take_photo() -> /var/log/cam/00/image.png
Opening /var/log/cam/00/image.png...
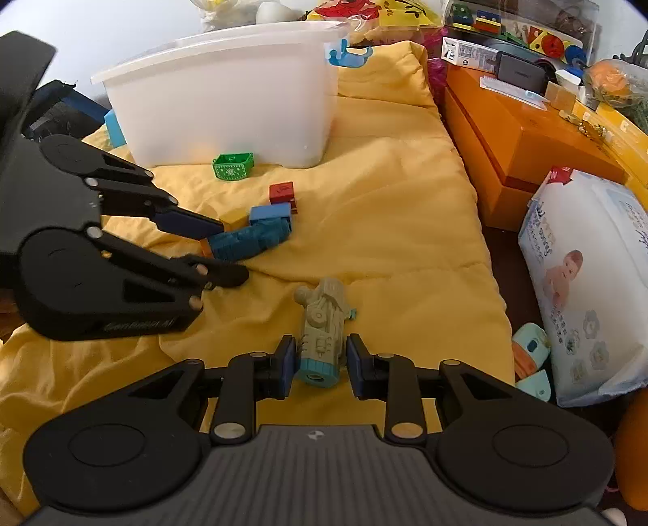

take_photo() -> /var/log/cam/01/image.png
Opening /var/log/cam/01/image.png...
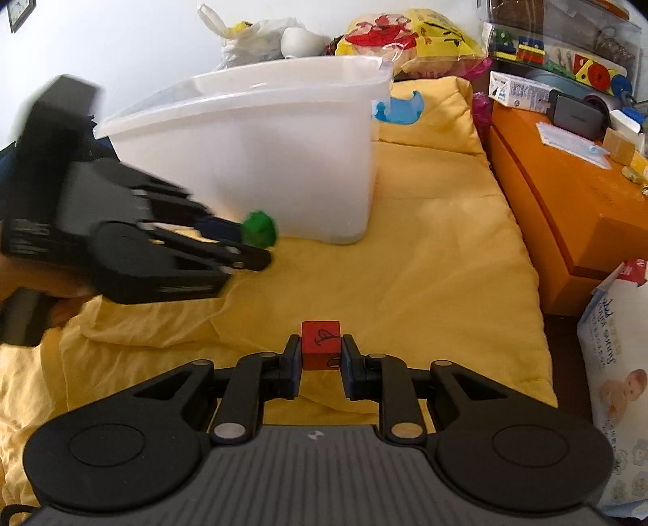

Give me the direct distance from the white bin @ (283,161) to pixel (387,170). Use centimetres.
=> Close to 16.6 cm.
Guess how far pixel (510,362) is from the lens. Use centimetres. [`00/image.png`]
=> Roughly 14.1 cm.
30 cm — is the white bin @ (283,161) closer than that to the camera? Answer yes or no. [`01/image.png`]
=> yes
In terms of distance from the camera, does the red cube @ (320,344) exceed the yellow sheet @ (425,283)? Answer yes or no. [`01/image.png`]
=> no
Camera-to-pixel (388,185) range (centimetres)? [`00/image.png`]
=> Depth: 24.7 cm.
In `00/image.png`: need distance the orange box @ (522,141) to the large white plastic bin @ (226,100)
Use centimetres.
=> My estimate is 25.0 cm.
